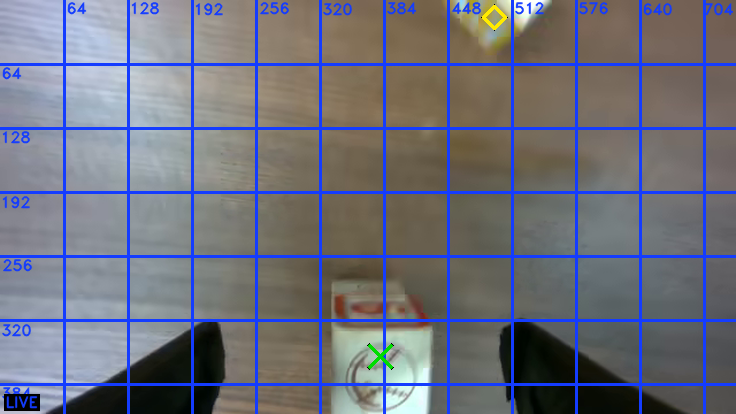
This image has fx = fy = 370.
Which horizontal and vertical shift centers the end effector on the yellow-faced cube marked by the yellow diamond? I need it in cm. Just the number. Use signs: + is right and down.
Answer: 4.8, -7.5
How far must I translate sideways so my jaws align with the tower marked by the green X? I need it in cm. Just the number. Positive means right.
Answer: 0.4
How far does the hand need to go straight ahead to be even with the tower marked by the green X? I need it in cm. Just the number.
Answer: 0.6
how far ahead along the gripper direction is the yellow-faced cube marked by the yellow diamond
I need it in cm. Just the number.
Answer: 8.6
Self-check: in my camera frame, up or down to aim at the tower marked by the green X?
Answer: down
